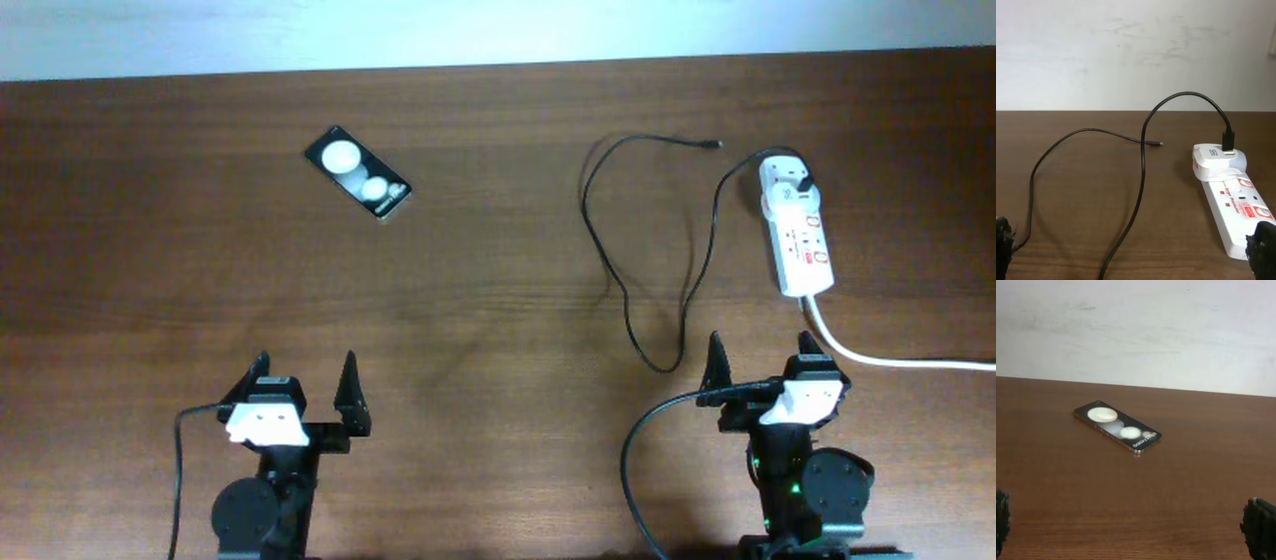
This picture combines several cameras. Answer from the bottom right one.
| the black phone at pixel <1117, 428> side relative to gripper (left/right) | left |
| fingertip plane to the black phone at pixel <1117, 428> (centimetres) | 32.9 |
